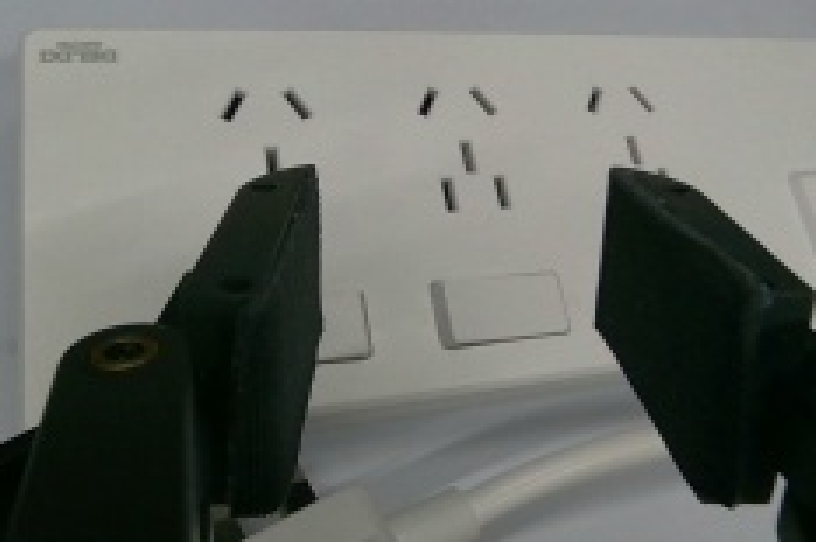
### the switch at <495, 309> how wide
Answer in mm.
A grasp on the switch at <495, 309> requires a jaw opening of about 13 mm.

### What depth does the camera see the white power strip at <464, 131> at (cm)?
The white power strip at <464, 131> sits 17.5 cm from the camera.

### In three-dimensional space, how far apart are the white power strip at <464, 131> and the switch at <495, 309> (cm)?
The vector from the white power strip at <464, 131> to the switch at <495, 309> has a length of 4.3 cm.

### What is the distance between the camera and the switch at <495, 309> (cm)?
From where the picture was taken, the switch at <495, 309> is about 15.9 cm away.

